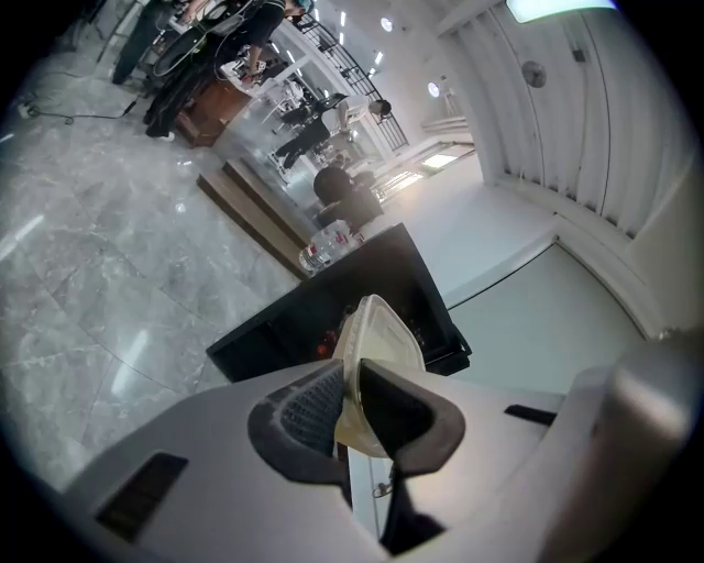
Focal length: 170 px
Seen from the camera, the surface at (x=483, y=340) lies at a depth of 116 centimeters.
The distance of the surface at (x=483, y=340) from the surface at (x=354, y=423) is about 160 centimeters.
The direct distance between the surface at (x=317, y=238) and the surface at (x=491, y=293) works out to 197 centimeters.
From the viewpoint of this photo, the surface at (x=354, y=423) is 10 centimeters away.
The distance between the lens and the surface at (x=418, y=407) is 6 centimeters.
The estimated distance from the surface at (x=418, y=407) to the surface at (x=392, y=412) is 2 centimeters.
